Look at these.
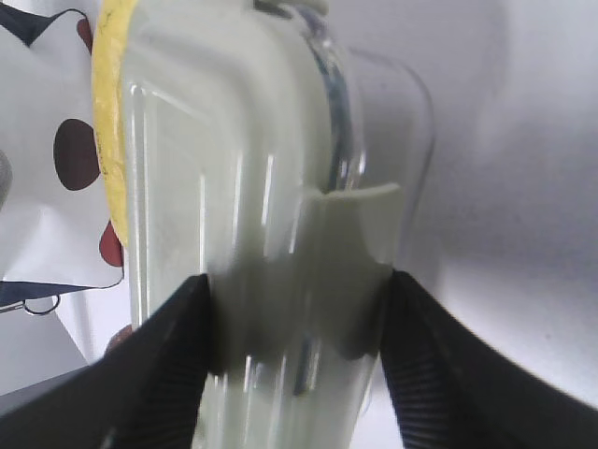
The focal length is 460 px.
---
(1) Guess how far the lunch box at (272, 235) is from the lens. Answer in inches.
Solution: 3.8 in
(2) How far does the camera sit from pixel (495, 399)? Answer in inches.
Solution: 2.6 in
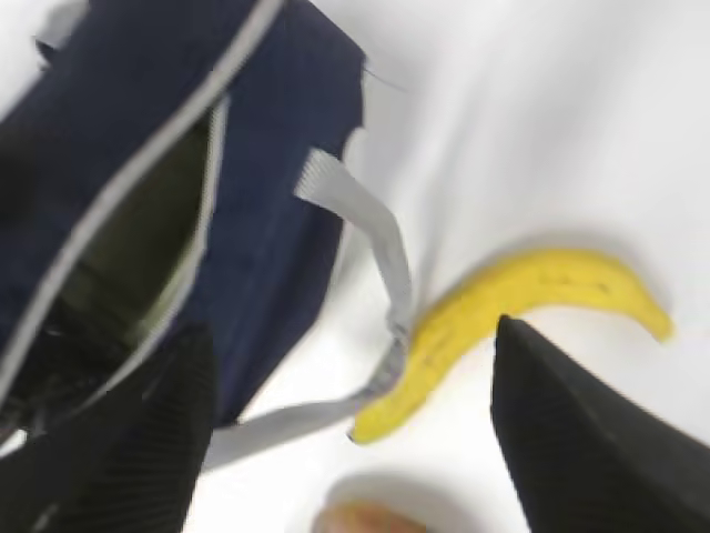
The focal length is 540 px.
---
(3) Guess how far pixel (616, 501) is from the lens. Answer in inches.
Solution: 2.7 in
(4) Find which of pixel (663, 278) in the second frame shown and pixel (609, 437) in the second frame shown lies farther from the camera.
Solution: Pixel (663, 278) in the second frame shown
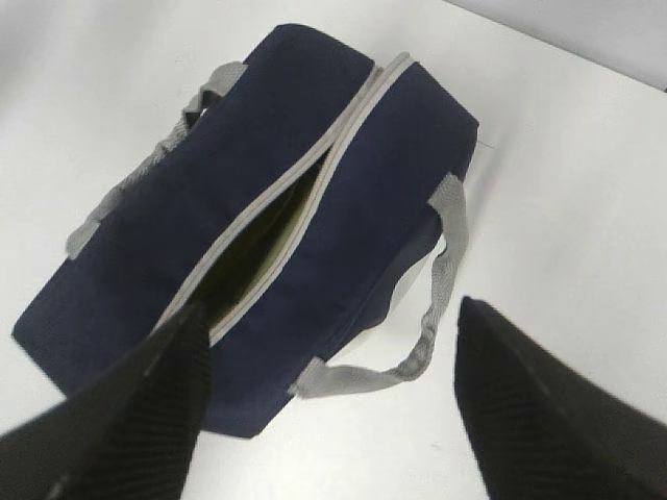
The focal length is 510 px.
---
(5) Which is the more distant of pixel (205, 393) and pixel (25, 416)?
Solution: Pixel (25, 416)
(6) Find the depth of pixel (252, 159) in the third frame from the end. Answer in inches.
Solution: 3.8 in
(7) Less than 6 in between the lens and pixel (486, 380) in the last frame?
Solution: Yes
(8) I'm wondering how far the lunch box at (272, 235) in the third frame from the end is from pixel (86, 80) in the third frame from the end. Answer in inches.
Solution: 12.3 in
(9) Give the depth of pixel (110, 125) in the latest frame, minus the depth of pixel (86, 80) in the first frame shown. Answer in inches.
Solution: 4.5 in
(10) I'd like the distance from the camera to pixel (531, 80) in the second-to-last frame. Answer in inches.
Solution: 13.4 in
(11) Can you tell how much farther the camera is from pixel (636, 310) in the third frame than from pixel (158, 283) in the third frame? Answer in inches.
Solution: 8.2 in
